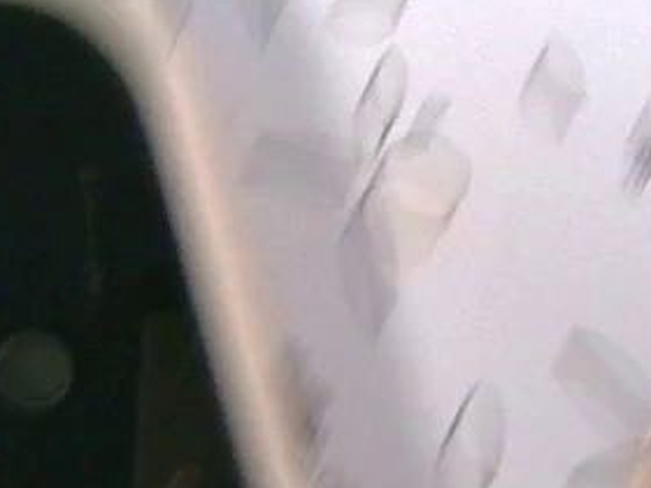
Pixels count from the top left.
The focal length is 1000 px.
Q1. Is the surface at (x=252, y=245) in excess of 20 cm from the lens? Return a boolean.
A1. False

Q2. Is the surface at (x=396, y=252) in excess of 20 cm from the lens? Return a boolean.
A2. False

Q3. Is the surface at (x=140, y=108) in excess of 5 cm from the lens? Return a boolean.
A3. True

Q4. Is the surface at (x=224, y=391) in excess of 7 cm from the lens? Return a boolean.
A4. True

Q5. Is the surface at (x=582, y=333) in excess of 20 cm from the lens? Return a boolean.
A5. False

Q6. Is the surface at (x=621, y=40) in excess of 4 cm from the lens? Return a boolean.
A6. True

